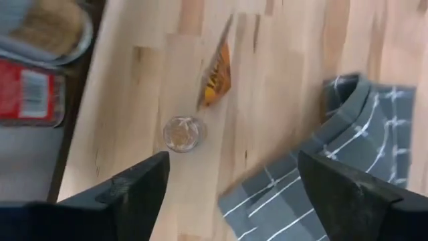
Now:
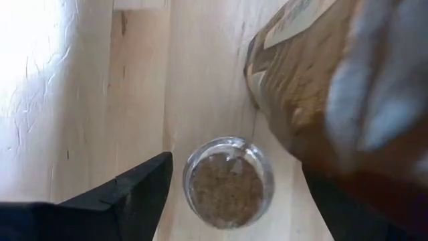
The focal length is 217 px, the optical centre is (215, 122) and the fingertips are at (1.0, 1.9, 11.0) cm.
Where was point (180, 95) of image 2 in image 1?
[167, 98]
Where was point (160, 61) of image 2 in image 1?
[158, 77]
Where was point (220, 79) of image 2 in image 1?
[189, 90]
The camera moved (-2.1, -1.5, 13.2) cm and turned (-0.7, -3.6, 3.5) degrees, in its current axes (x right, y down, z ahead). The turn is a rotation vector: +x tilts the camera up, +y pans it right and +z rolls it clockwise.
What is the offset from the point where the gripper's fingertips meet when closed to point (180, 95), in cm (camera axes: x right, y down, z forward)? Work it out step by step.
In image 1: (167, 98)
Lens distortion: small
With the camera's turn undone = (167, 98) rotated by (0.7, 3.6, -3.5) degrees = (180, 98)
Shift in y = 98 - 95 = 3 px, too small to triangulate
Depth ≈ 14.6 cm
Right of the camera = (x - centre x) · depth / focal length = (180 - 215) · 14.6 / 217 = -2.4 cm
Down from the camera = (y - centre y) · depth / focal length = (95 - 122) · 14.6 / 217 = -1.8 cm
From the fingertips = (right, down, depth) - fingertips = (-2.4, -1.8, 14.6) - (1.0, 1.9, 11.0) = (-3.4, -3.7, 3.6) cm
Is that point where the fingertips would close? no
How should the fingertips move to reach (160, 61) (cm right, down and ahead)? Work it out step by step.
In image 1: (158, 77)
Lens distortion: small
With the camera's turn undone = (158, 77) rotated by (0.7, 3.6, -3.5) degrees = (170, 78)
Shift in y = 78 - 61 = 17 px
Pixels from centre = 78 - 122 = -44 px
Depth = (focal length · move down - pixels from centre · move ahead) / shift = (217 · (-1.5) - (-44) · 13.2) / 17 = (-325.5 - (-580.8)) / 17 = 255.3 / 17 = 15.0 cm
Right of the camera = (x - centre x) · depth / focal length = (160 - 215) · 15.0 / 217 = -3.8 cm
Down from the camera = (y - centre y) · depth / focal length = (61 - 122) · 15.0 / 217 = -4.2 cm
From the fingertips = (right, down, depth) - fingertips = (-3.8, -4.2, 15.0) - (1.0, 1.9, 11.0) = (-4.8, -6.1, 4.0) cm
Is that point where the fingertips would close? no
